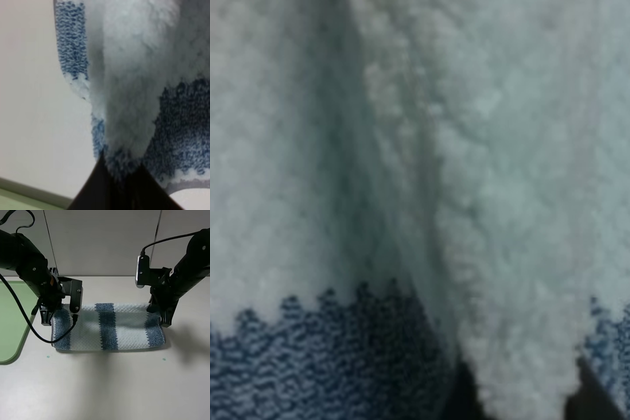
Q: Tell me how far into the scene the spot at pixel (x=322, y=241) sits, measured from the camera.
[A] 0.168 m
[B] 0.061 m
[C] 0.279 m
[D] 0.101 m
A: A
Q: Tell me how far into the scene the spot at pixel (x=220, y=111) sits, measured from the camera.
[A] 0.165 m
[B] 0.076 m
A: A
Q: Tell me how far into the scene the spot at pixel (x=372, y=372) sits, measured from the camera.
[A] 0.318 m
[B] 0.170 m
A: B
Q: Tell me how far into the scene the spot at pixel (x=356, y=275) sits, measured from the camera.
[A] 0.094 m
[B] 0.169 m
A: B
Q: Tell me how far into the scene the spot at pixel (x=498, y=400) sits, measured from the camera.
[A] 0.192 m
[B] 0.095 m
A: B
